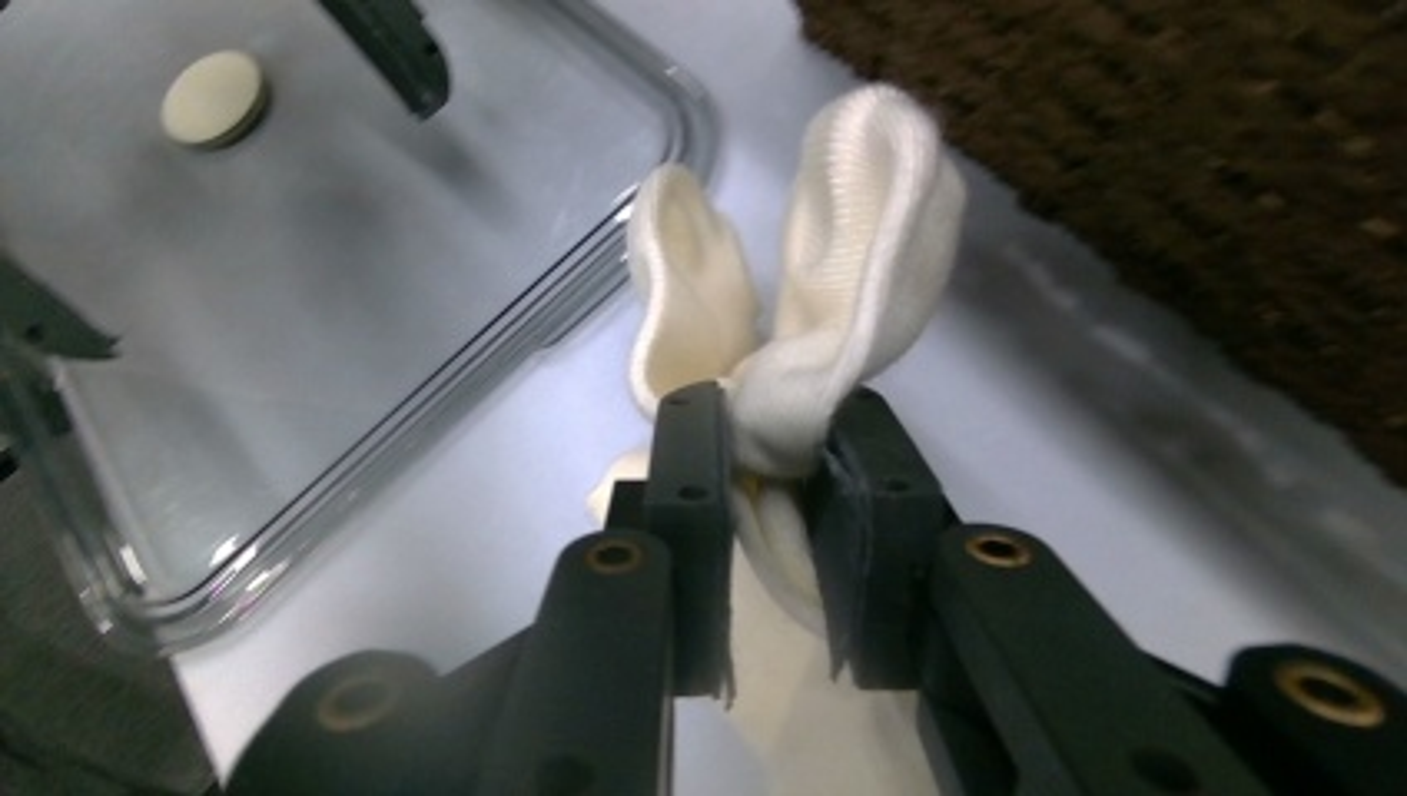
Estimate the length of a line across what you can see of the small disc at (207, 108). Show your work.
True size ≈ 3.7 cm
Edges: (175, 141), (257, 59)
Apparent size = √((257 − 175)² + (141 − 59)²) = 116 px
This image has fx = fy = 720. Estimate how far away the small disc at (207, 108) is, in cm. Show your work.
Depth = focal length × true size ÷ apparent size = 720 × 3.7 ÷ 116 = 23.0 cm
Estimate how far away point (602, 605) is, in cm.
6.2
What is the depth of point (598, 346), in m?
0.177
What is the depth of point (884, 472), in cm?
7.9
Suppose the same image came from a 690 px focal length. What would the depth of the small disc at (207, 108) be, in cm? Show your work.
Depth = focal length × true size ÷ apparent size = 690 × 3.7 ÷ 116 = 22.0 cm
